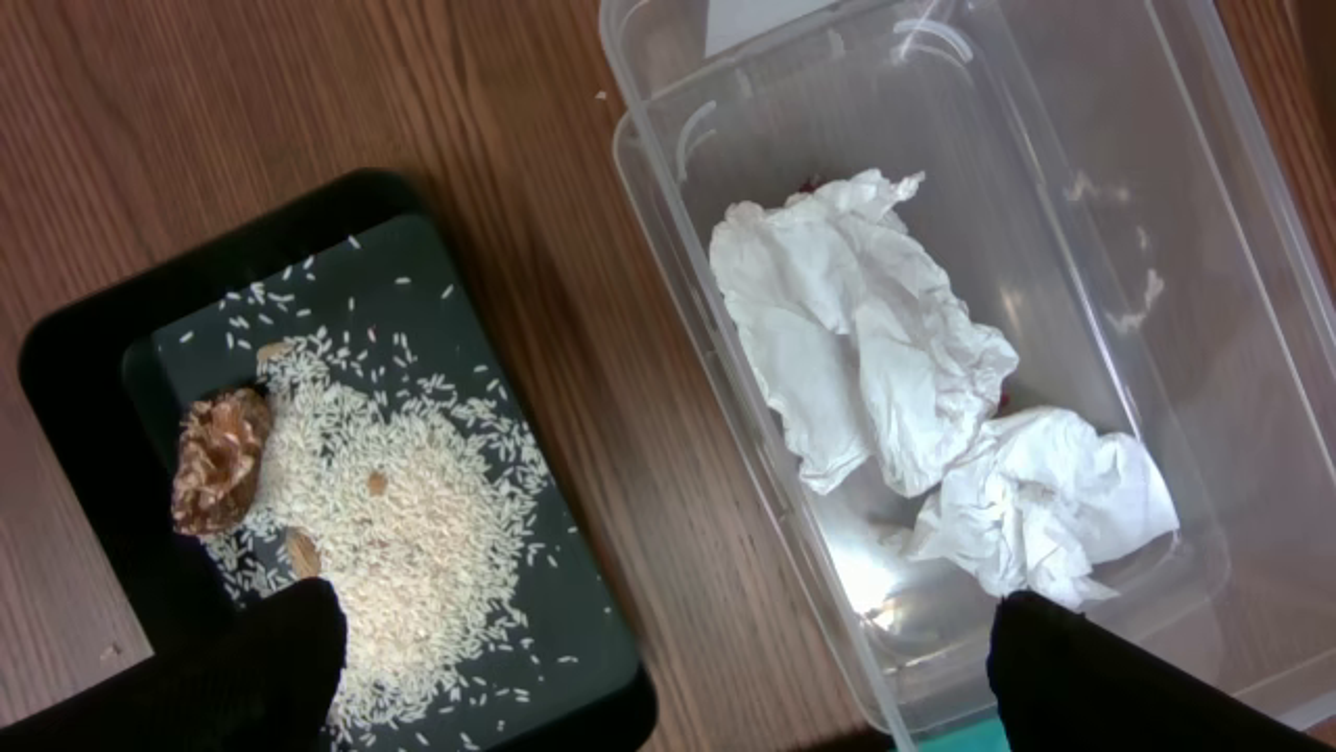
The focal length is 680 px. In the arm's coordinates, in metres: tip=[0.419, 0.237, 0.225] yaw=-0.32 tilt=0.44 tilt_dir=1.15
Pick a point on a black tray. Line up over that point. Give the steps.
Black tray: at (113, 377)
Where the gripper would land: (647, 438)
Gap right in the image ≈ -0.248 m
Gap up in the image ≈ 0.027 m
Image right, in the arm's axes = (cos(yaw), sin(yaw)) = (cos(-0.32), sin(-0.32)) = (0.949, -0.315)
Image up, in the arm's axes = (-sin(yaw), cos(yaw)) = (0.315, 0.949)
Move = gap right × image right + gap up × image up = -0.248 × (0.949, -0.315) + 0.027 × (0.315, 0.949) = (-0.227, 0.104) m
Target = tip + move = (0.419, 0.237) + (-0.227, 0.104) = (0.192, 0.341) m
Distance to move = √((-0.227)² + 0.104²) = 0.250 m
Lined up already (within 0.02 m)? 0.250 ≥ 0.02, so no
